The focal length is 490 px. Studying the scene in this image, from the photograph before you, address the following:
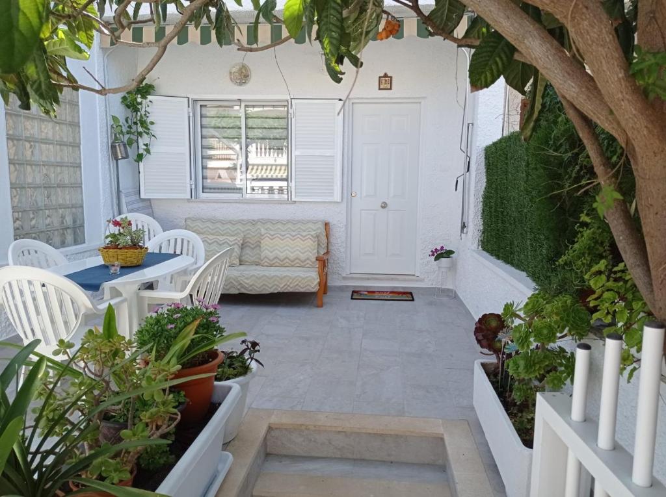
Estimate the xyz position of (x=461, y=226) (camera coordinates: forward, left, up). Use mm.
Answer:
(5578, -1468, 253)

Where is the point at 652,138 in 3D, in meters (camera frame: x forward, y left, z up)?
(0.72, -0.47, 0.16)

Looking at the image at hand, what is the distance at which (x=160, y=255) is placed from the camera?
12.8 feet

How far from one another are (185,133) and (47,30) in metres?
5.53

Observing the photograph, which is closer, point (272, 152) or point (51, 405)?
point (51, 405)

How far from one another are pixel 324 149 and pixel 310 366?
3186mm

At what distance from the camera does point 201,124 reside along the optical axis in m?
6.21

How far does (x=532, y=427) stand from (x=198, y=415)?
126cm

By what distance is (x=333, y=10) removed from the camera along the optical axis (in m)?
0.93

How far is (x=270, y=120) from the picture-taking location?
612cm

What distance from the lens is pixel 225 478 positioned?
1801 mm

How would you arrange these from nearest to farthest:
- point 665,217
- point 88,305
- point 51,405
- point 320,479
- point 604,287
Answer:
point 665,217 → point 51,405 → point 604,287 → point 320,479 → point 88,305

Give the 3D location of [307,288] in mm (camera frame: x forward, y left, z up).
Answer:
(5168, 265, -420)

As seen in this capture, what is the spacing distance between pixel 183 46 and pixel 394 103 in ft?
8.78

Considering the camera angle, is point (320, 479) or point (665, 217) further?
point (320, 479)

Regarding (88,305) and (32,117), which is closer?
(88,305)

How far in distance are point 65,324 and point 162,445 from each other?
1.92 metres

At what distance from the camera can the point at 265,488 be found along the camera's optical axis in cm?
203

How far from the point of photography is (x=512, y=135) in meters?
3.70

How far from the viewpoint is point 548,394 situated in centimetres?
123

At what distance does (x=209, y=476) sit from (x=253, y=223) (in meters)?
4.48

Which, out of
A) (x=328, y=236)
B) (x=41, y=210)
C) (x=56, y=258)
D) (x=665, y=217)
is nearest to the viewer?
(x=665, y=217)

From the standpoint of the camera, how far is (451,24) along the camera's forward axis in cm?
123
